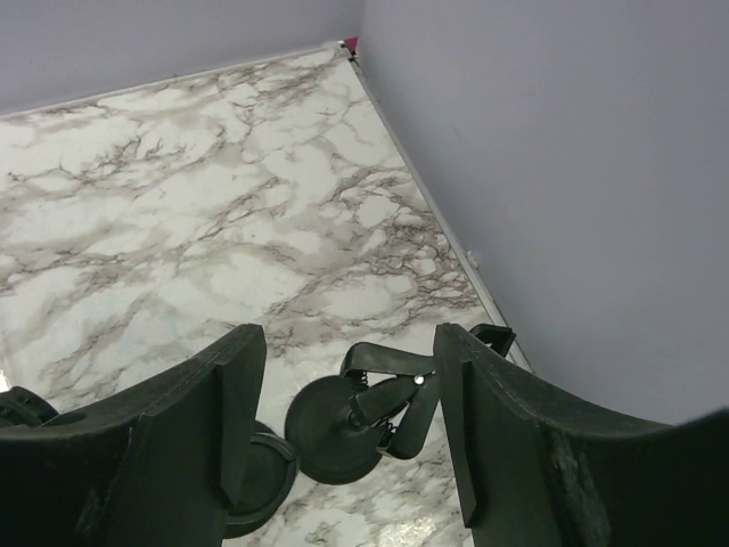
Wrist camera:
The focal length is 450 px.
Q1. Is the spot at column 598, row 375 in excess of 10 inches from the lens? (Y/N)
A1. Y

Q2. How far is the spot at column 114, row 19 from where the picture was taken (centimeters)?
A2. I'd estimate 51 centimeters.

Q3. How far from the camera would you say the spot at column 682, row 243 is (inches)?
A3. It's roughly 13 inches from the lens.

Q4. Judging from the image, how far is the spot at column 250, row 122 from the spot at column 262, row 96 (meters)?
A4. approx 0.05 meters

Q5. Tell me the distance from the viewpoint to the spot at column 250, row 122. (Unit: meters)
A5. Estimated at 0.59 meters.

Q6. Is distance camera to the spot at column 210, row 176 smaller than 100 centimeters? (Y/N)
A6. Y

